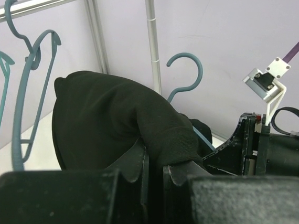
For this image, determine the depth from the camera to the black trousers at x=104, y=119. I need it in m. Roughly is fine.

~0.17 m.

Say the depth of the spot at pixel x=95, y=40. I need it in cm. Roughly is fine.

~81 cm.

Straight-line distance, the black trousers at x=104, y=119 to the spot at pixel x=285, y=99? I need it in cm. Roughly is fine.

~54 cm.

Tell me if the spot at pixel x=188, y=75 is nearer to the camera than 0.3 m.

Nope.

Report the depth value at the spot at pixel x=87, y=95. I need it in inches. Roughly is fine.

~8 in.

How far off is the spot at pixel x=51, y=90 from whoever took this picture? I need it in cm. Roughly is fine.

~76 cm.

